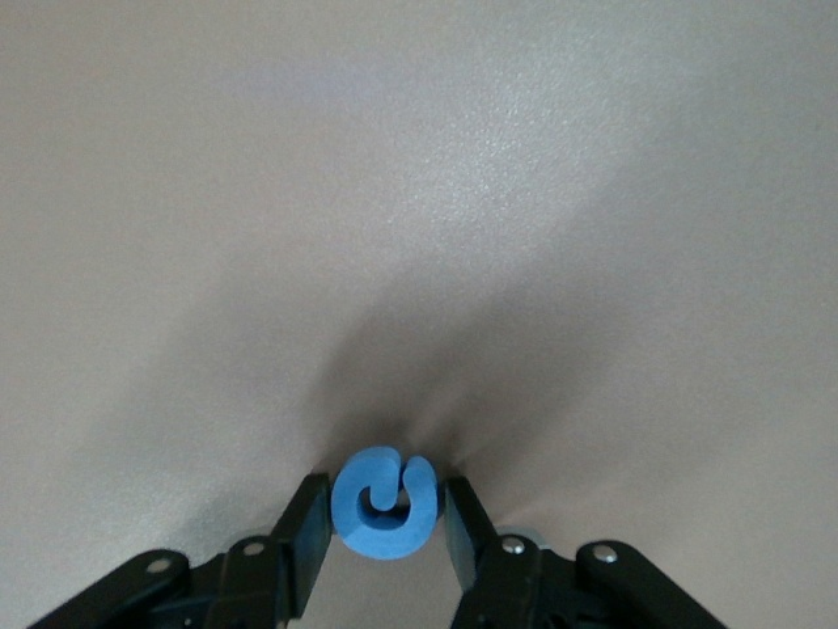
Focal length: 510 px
Input: Test: the blue curled letter located at (376, 533) width greater than 0.02m? Format: JSON
Output: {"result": true}
Input: What depth does the camera see the blue curled letter located at (376, 533) at? (Unit: m) Format: JSON
Output: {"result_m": 0.148}
